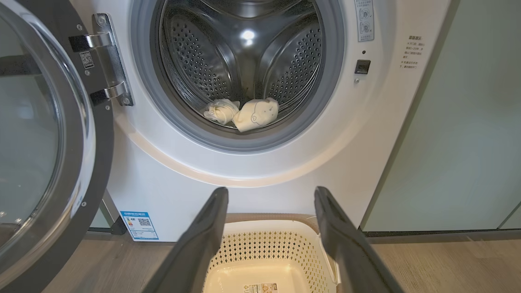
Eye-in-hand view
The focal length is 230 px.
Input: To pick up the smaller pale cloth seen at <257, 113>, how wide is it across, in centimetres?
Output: 6.0 cm.
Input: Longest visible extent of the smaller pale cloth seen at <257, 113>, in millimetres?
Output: 101 mm.
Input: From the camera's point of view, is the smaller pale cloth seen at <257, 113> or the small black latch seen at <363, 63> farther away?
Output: The smaller pale cloth.
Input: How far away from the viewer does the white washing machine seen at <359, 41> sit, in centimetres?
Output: 33.7 cm.
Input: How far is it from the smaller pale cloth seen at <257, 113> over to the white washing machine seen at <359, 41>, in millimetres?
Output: 232 mm.
